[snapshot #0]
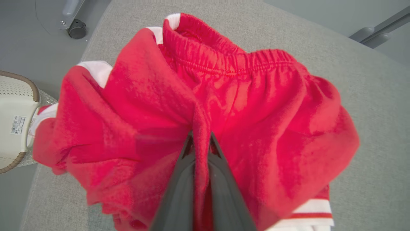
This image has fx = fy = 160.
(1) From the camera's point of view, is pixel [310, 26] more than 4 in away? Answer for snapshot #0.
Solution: Yep
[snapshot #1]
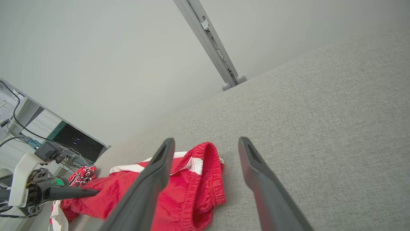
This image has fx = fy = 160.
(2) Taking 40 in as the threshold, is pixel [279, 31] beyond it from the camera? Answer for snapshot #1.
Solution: Nope
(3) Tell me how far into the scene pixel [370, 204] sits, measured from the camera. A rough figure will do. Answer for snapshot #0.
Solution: Seen from the camera, pixel [370, 204] lies at a depth of 8 in.
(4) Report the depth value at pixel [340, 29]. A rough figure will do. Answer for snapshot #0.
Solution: From where the picture was taken, pixel [340, 29] is about 20 in away.
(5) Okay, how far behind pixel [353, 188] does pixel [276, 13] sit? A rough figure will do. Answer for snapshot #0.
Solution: The depth of pixel [276, 13] minus the depth of pixel [353, 188] comes out to 2 in.
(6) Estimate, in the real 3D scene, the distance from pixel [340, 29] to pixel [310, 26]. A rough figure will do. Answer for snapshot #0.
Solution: The actual distance between pixel [340, 29] and pixel [310, 26] is close to 16 in.
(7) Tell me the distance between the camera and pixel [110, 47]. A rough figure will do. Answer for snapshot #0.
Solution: From the lens, pixel [110, 47] is about 7 in away.
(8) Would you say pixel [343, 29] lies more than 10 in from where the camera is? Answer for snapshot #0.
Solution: Yep
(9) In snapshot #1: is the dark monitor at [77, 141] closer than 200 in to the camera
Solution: Yep
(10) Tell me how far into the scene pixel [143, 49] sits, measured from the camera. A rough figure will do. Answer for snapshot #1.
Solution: Pixel [143, 49] has a depth from the camera of 25 in.
